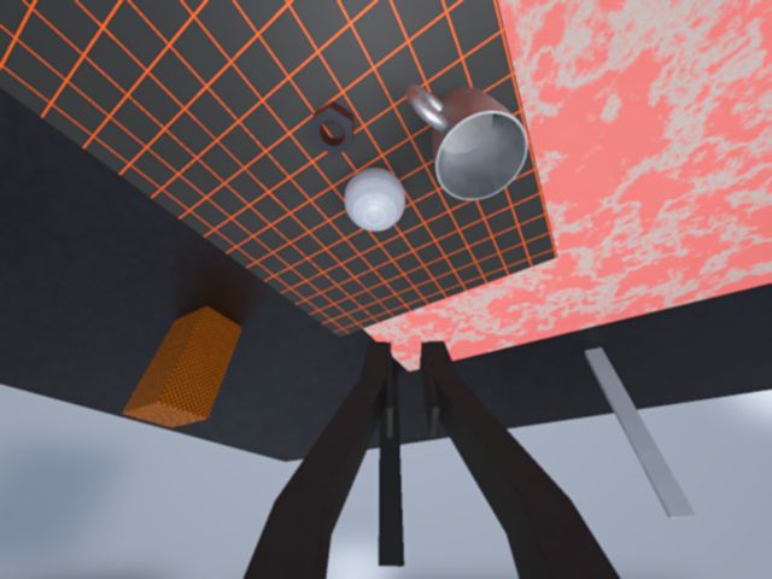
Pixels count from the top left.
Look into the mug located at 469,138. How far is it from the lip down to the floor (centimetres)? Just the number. 7.8
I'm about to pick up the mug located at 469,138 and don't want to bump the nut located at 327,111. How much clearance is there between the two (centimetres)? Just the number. 5.8
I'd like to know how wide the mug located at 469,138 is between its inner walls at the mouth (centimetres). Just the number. 6.9
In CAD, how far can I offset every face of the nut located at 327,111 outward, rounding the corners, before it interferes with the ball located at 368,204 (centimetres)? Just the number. 2.4
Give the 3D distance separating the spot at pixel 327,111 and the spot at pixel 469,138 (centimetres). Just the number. 14.3
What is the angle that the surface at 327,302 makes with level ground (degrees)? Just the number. 0
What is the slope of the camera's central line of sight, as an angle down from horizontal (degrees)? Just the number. 42
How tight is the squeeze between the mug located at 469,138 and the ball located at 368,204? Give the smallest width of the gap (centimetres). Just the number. 4.4
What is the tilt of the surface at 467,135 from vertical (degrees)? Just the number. 90
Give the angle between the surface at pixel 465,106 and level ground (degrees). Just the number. 87
